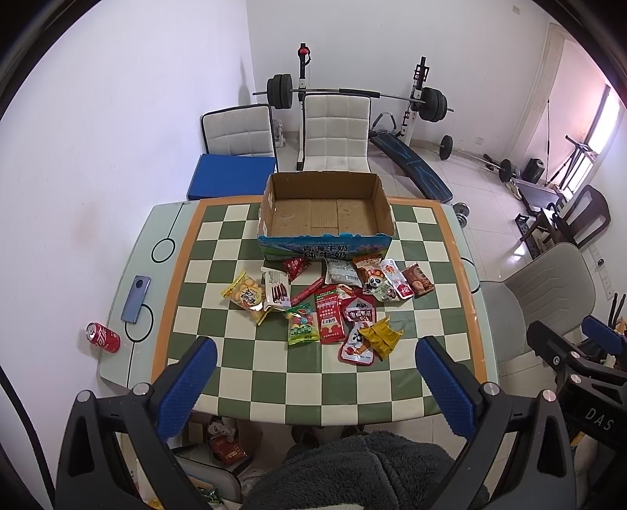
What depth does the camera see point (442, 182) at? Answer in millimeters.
I'd say 1750 mm.
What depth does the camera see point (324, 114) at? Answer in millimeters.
I'd say 1180 mm.
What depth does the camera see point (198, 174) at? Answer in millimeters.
I'd say 1088 mm.
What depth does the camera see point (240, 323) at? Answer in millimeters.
I'd say 554 mm.
